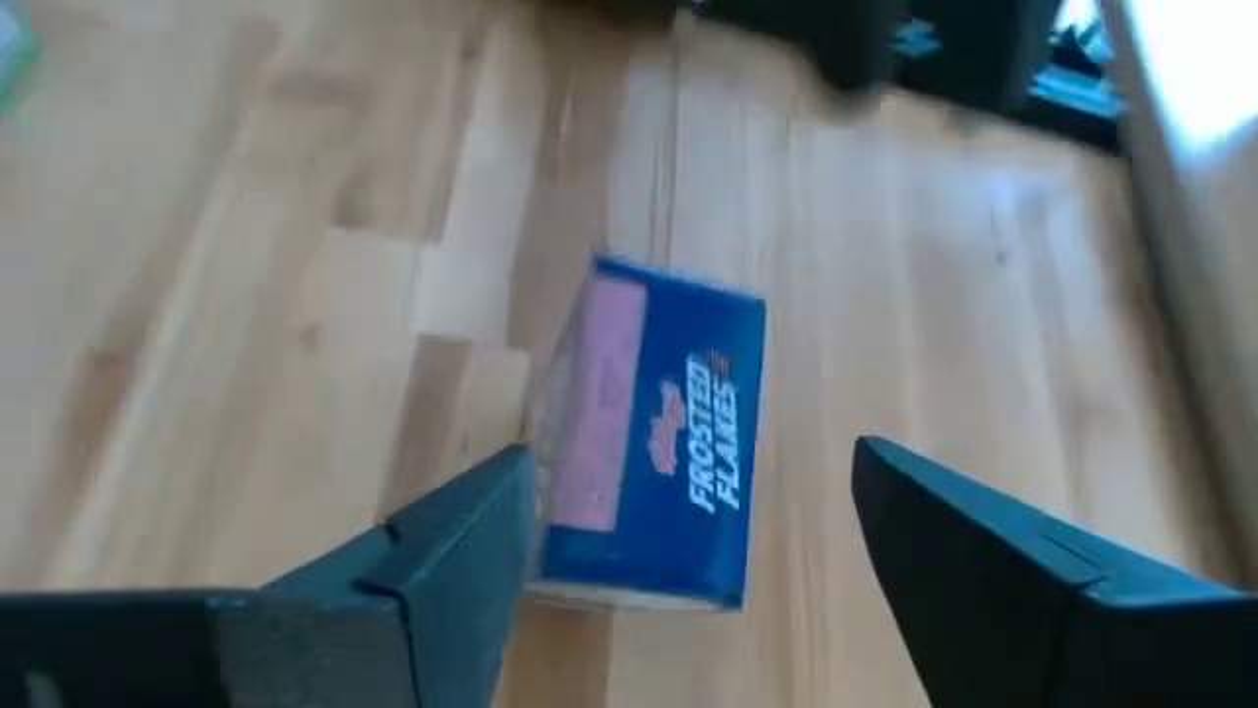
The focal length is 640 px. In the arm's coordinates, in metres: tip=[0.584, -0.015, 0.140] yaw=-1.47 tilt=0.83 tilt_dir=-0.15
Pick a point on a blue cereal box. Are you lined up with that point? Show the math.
Blue cereal box: pixel (649, 425)
Going straight down, the gripper lands at: (664, 490)
Gap right in the picture ≈ -0.004 m
Gap up in the picture ≈ 0.013 m
Picture right, in the arm's axes = (cos(yaw), sin(yaw)) = (cos(-1.47), sin(-1.47)) = (0.101, -0.995)
Picture up, in the arm's axes = (-sin(yaw), cos(yaw)) = (0.995, 0.101)
Move = gap right · picture right + gap up · picture up = -0.004 · (0.101, -0.995) + 0.013 · (0.995, 0.101) = (0.013, 0.005) m
Target = tip + move = (0.584, -0.015) + (0.013, 0.005) = (0.597, -0.010) m
Length of the move = √(0.013² + 0.005²) = 0.014 m
Lined up (within 0.02 m)? 0.014 < 0.02, so yes
